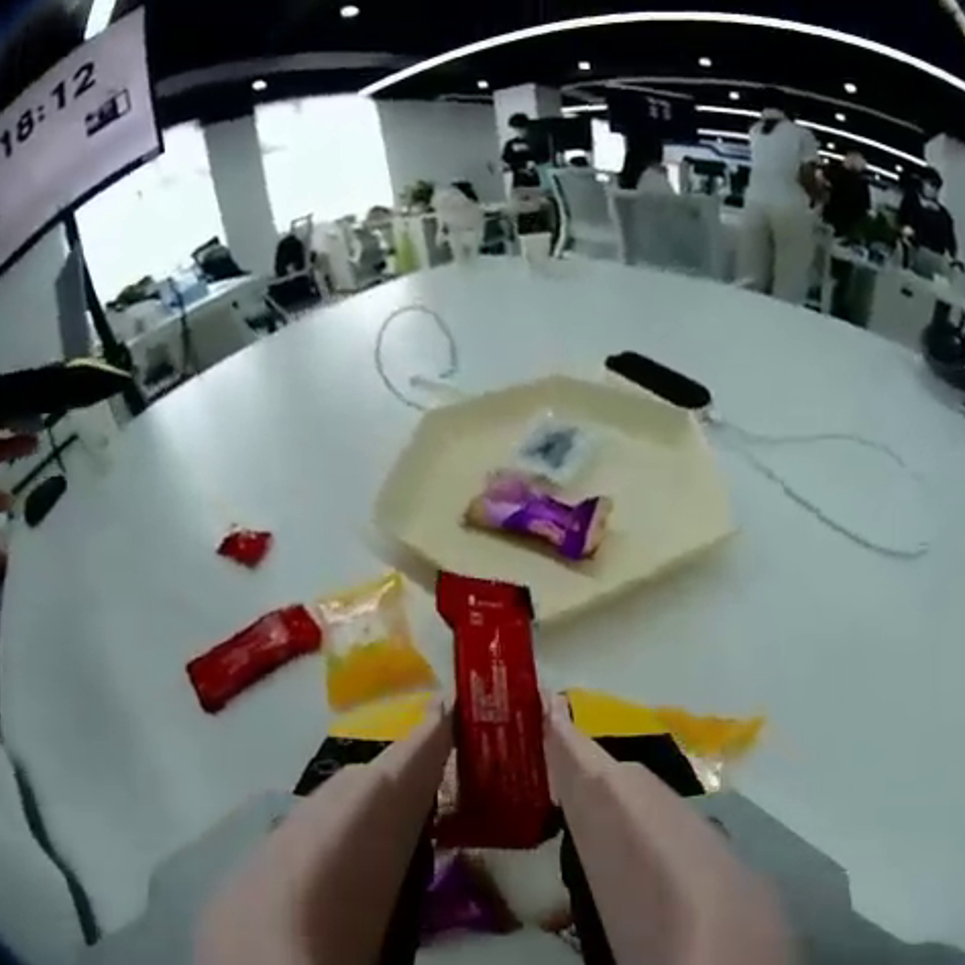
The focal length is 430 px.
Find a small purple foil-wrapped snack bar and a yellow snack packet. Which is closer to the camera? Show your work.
Small purple foil-wrapped snack bar: at (516, 505), depth ≈ 24.2 cm
Yellow snack packet: at (375, 662), depth ≈ 18.4 cm
Compare the depths: 18.4 < 24.2
Closer to the camera: yellow snack packet
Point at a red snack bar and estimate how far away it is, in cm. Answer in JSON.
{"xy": [284, 634], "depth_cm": 20.3}
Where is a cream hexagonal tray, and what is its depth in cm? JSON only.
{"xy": [650, 461], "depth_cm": 28.7}
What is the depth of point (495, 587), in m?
0.149
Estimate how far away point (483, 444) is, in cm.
32.1
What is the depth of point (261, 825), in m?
0.045
